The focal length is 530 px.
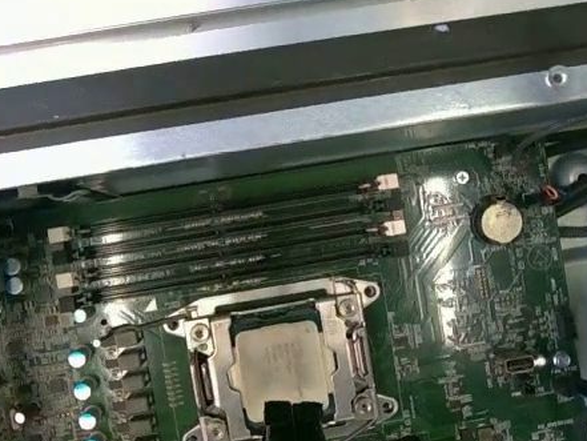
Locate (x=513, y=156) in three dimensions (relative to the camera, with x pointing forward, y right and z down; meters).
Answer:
(0.259, 0.105, -0.031)

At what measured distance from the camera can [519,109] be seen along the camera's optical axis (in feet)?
0.353

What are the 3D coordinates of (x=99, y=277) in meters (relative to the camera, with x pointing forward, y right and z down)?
(0.238, -0.090, 0.026)

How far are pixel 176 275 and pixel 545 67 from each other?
18.1cm

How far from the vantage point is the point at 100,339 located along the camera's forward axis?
24.0 cm

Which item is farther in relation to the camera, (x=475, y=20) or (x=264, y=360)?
(x=264, y=360)

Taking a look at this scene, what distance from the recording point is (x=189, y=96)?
0.098 metres

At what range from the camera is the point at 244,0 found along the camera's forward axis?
0.275 m

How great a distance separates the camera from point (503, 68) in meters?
0.105

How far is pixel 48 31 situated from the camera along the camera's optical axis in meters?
0.264

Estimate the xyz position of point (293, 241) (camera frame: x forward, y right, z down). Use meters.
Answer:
(0.249, 0.000, 0.010)

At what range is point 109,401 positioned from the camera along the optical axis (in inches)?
9.49

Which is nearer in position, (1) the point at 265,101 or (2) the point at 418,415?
(1) the point at 265,101

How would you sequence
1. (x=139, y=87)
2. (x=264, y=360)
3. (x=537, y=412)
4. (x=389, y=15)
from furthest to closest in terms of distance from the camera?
(x=389, y=15) → (x=537, y=412) → (x=264, y=360) → (x=139, y=87)

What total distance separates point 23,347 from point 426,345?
190 mm

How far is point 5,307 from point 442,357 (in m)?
0.208

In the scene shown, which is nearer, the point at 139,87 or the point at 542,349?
the point at 139,87

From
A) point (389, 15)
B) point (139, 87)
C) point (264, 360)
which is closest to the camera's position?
point (139, 87)

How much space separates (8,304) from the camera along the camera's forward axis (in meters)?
0.237

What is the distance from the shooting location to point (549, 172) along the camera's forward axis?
0.263m

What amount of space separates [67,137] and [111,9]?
202mm

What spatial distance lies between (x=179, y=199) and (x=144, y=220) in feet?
0.062

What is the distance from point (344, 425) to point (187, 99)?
196 millimetres
